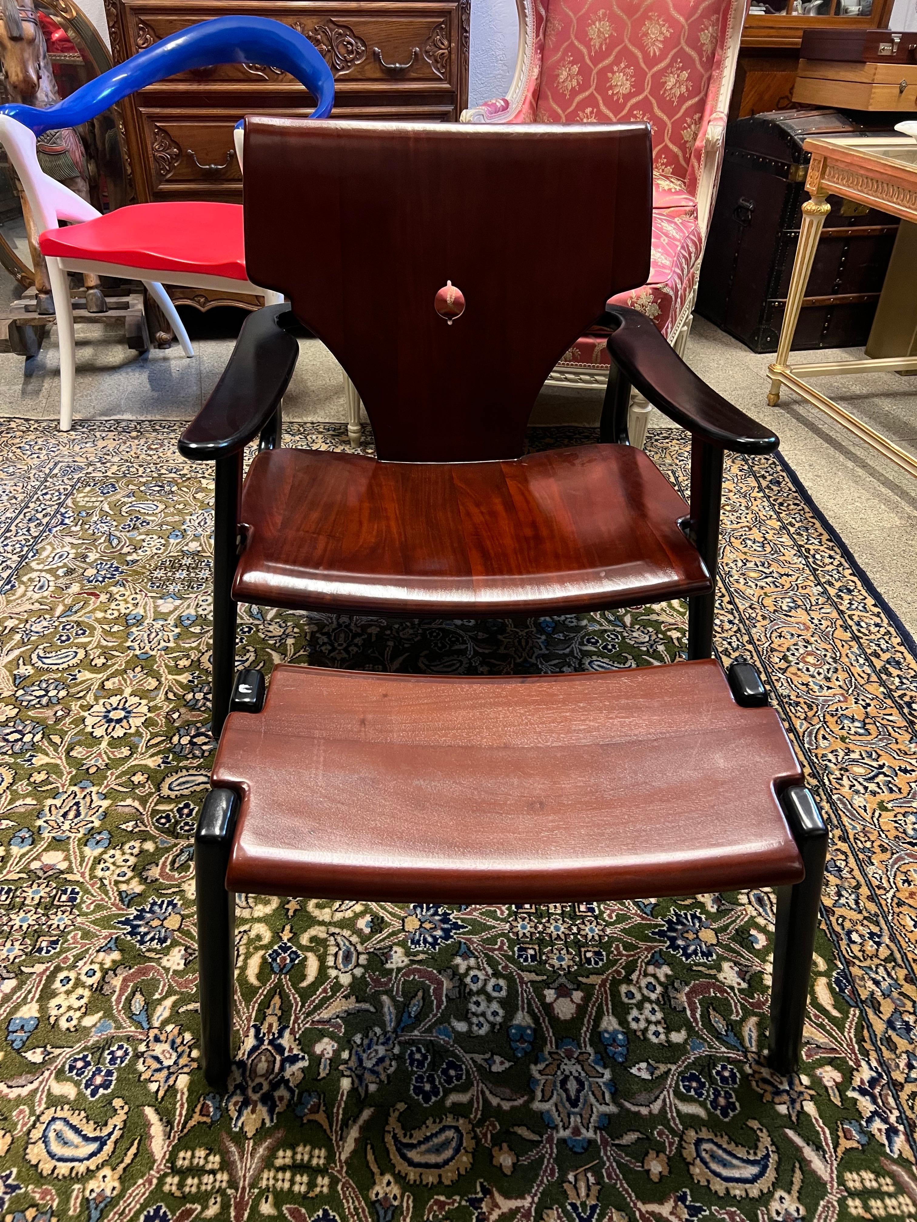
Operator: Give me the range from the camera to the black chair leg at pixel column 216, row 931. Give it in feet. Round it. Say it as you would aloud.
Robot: four feet
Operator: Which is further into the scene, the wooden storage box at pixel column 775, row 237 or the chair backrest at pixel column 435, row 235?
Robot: the wooden storage box
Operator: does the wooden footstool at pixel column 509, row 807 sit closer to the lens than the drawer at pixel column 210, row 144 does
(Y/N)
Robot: Y
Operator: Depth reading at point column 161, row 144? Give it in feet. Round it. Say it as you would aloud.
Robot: eight feet
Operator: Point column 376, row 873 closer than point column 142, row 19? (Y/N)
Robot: Y
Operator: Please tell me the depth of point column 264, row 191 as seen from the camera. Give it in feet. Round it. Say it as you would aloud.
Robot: five feet
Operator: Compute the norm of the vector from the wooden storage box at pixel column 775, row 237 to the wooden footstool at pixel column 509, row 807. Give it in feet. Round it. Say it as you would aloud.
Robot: seven feet
